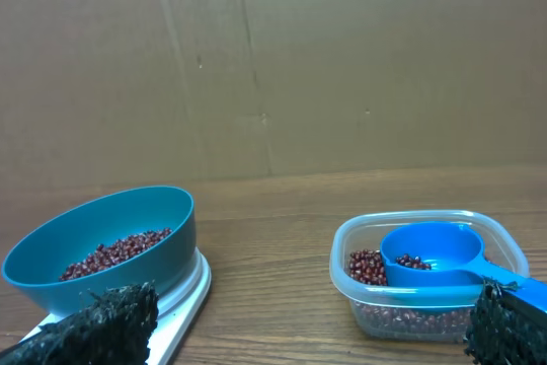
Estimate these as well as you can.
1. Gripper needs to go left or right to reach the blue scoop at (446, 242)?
right
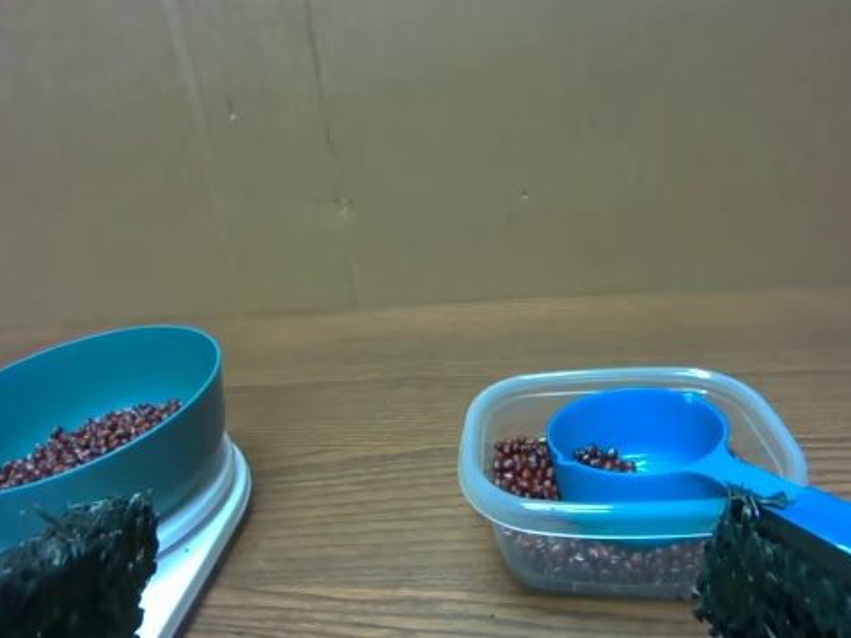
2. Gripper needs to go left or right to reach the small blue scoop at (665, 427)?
right
